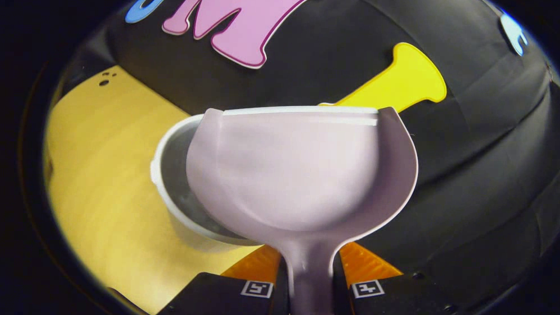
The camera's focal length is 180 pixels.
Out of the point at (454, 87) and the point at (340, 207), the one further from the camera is the point at (454, 87).
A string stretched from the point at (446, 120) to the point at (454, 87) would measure 10.8 centimeters.
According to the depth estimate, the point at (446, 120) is 30.0 centimeters from the camera.
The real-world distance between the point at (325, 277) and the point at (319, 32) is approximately 43.0 centimeters.
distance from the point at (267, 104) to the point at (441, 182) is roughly 58.4 centimeters
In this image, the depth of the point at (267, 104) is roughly 46.8 centimeters.
